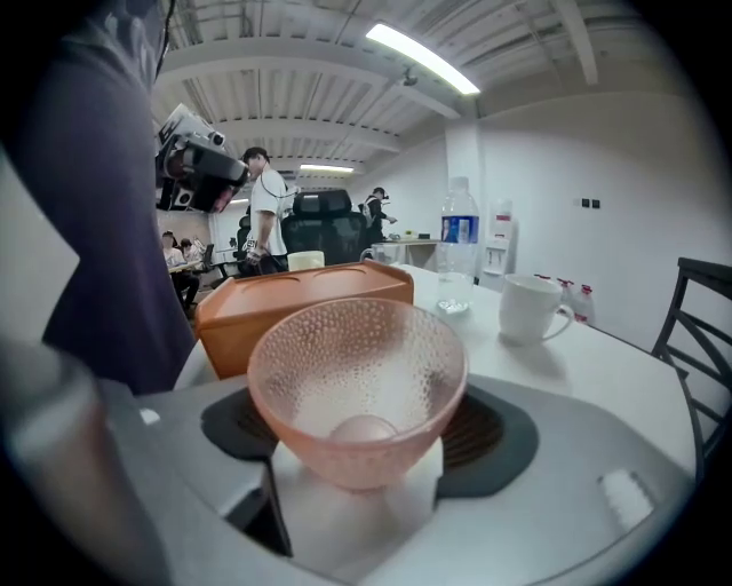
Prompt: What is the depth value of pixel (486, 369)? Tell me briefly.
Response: Seen from the camera, pixel (486, 369) lies at a depth of 15.7 cm.

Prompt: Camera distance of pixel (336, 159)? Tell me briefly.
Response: The camera is separated from pixel (336, 159) by 386.8 cm.

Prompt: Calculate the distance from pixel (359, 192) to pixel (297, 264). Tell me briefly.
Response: The actual distance between pixel (359, 192) and pixel (297, 264) is close to 500.1 cm.

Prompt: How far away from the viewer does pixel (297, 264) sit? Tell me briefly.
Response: The distance from the camera to pixel (297, 264) is 38.7 cm.

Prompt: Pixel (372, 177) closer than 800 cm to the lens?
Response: Yes.

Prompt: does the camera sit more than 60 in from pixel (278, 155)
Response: Yes.

